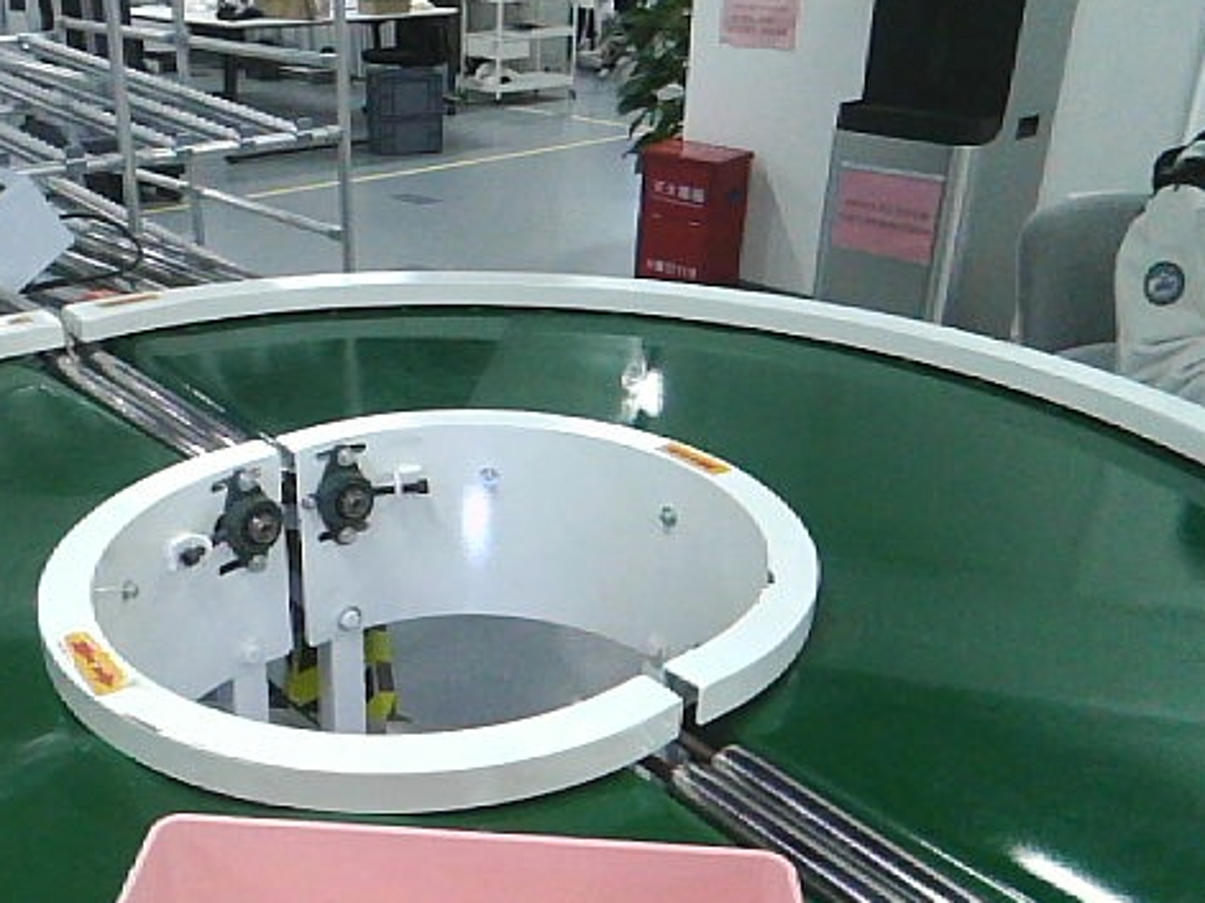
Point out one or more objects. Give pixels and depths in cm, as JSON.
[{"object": "white grey box device", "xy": [8, 226], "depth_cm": 199.1}, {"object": "white inner conveyor ring", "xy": [364, 610], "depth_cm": 136.1}, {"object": "black water dispenser stand", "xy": [929, 182], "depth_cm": 328.3}]
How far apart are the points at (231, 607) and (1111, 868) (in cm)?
79.9
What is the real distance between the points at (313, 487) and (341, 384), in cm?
29.5
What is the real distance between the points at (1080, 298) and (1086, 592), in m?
1.241
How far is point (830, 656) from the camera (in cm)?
97.5
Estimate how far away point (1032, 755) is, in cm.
87.0
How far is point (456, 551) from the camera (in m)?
1.359
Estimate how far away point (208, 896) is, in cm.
66.1
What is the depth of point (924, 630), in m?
1.019
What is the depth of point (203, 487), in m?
1.177
